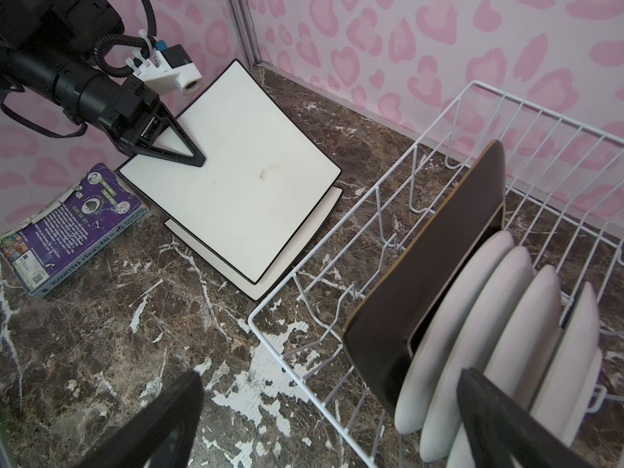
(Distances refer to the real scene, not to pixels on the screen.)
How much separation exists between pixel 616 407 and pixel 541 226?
22.2 centimetres

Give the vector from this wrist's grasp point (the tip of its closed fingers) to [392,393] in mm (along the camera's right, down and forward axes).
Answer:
(57, 64, 103)

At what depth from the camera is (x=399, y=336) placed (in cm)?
16.2

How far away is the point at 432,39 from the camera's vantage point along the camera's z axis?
1.300ft

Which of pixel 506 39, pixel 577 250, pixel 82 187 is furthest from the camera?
pixel 82 187

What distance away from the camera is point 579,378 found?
0.515 ft

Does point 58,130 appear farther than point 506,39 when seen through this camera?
Yes

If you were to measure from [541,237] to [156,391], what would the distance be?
57.6 cm

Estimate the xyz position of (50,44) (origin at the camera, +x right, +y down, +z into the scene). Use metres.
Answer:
(-0.283, -0.193, 0.303)

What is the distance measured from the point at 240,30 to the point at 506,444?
801mm

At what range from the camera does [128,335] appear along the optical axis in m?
0.386

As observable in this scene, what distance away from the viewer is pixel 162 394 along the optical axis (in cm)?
8.2

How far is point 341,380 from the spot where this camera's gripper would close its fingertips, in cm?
25.5

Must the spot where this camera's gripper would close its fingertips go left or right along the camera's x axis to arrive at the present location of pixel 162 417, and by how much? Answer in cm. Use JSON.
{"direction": "left", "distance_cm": 4.7}

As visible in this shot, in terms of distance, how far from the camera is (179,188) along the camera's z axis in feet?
1.195

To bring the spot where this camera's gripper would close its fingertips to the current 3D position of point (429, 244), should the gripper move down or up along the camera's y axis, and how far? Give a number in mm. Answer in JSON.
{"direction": "up", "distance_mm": 44}

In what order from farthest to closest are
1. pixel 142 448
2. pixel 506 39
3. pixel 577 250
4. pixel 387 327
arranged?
pixel 577 250
pixel 506 39
pixel 387 327
pixel 142 448

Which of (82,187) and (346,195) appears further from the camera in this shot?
(82,187)

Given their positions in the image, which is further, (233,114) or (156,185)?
(233,114)

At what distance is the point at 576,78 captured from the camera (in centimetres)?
31.1

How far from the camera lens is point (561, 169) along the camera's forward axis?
0.382m

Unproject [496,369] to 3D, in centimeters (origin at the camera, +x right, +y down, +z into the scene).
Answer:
(11.7, 8.0, 15.7)

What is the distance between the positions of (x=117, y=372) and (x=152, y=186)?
0.236 meters

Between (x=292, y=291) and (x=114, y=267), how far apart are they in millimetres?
296

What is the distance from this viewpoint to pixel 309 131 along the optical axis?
21.09 inches

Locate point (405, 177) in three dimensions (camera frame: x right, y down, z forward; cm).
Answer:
(16.7, -9.4, 45.5)

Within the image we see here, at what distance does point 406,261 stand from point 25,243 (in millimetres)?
598
